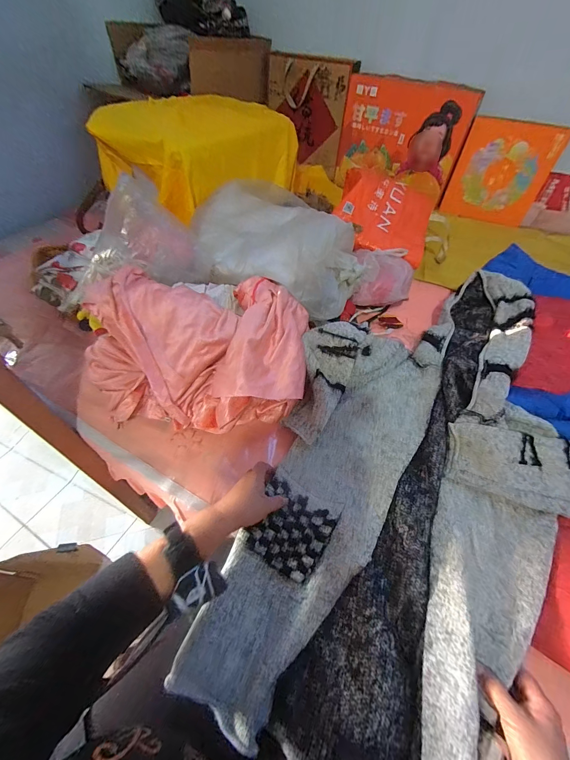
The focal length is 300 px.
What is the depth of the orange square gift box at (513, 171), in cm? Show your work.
Endpoints: (528, 121), (486, 222)
True size ~ 39.7 cm
Apparent size = sqrt((528 - 486)**2 + (222 - 121)**2) = 109 px
Depth = focal length * true size / apparent size = 300 * 39.7 / 109 = 109.3 cm
